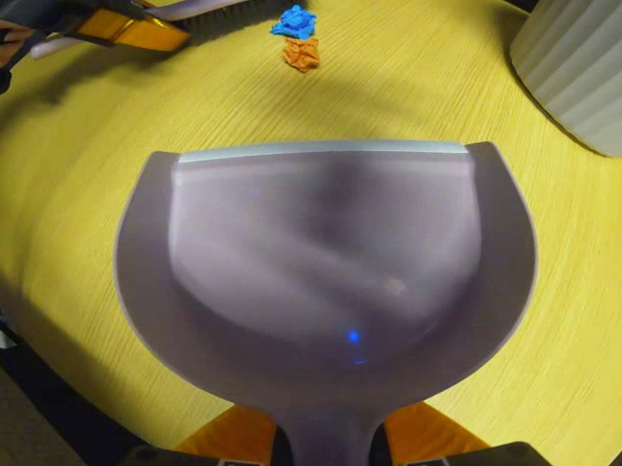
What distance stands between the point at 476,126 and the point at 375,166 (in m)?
0.102

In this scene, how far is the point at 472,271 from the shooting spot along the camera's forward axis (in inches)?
5.66

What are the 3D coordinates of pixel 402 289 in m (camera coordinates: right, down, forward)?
(0.046, 0.032, 0.150)

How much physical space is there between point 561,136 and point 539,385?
22.6 cm

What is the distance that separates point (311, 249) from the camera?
0.160 m

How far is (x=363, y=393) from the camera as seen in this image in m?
0.110

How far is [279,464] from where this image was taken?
2.65 inches

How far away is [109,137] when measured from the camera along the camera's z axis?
0.213m

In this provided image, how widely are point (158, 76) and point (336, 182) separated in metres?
0.213

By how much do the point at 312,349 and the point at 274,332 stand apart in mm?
22

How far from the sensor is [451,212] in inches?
6.24

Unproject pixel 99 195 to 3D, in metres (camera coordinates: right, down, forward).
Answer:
(-0.164, -0.036, 0.200)

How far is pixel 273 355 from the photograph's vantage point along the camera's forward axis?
0.139 metres

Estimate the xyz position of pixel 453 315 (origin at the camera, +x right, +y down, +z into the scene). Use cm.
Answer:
(6.9, 4.5, 13.6)

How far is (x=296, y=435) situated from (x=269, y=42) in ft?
1.016

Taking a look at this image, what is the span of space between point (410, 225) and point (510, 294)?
6.8cm

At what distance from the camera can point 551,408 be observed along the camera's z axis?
0.135 m

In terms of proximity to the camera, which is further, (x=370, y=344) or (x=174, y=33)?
(x=174, y=33)

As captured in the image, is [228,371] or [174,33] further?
[174,33]

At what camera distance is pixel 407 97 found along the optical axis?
0.204 m
